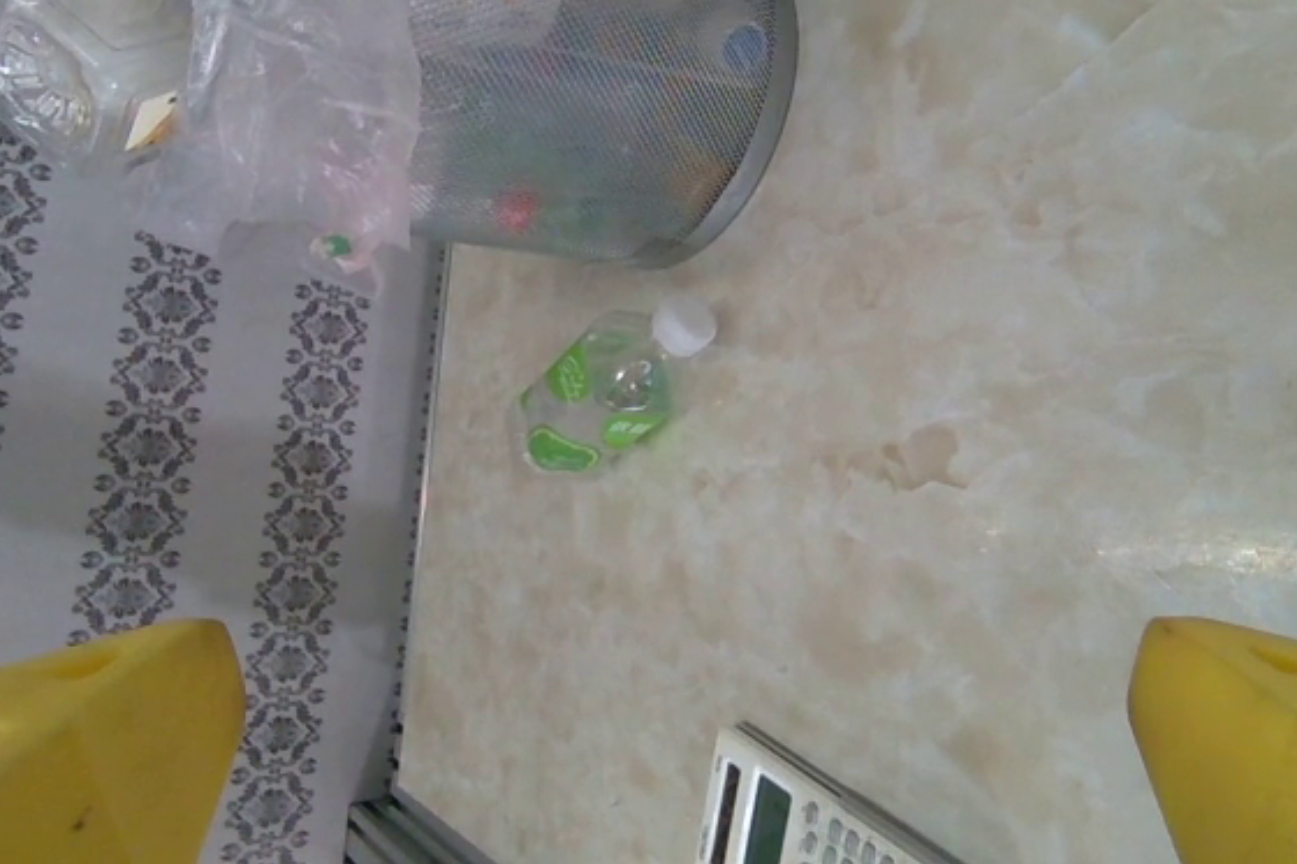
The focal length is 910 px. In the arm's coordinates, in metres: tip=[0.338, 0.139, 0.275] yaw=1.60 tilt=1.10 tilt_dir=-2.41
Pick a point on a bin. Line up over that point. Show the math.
Bin: pixel (612, 56)
Where the gripper would land: right of the picture
Error right in the picture ~ -0.232 m
Error up in the picture ~ 0.249 m
Picture right, in the arm's axes = (cos(yaw), sin(yaw)) = (cos(1.60), sin(1.60)) = (-0.029, 1.000)
Picture up, in the arm's axes = (-sin(yaw), cos(yaw)) = (-1.000, -0.029)
Move = error right * picture right + error up * picture up = -0.232 * (-0.029, 1.000) + 0.249 * (-1.000, -0.029) = (-0.242, -0.239) m
Target = tip + move = (0.338, 0.139) + (-0.242, -0.239) = (0.096, -0.100) m
Length of the move = sqrt((-0.242)**2 + (-0.239)**2) = 0.340 m
Already lined up (within 0.02 m)? 0.340 >= 0.02, so no
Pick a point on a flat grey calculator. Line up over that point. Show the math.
Flat grey calculator: pixel (809, 825)
Where the gripper would land: right of the picture
Error right in the picture ~ -0.233 m
Error up in the picture ~ -0.087 m
Picture right, in the arm's axes = (cos(yaw), sin(yaw)) = (cos(1.60), sin(1.60)) = (-0.029, 1.000)
Picture up, in the arm's axes = (-sin(yaw), cos(yaw)) = (-1.000, -0.029)
Move = error right * picture right + error up * picture up = -0.233 * (-0.029, 1.000) + (-0.087) * (-1.000, -0.029) = (0.094, -0.230) m
Target = tip + move = (0.338, 0.139) + (0.094, -0.230) = (0.432, -0.091) m
Length of the move = sqrt(0.094**2 + (-0.230)**2) = 0.248 m
Already lined up (within 0.02 m)? 0.248 >= 0.02, so no
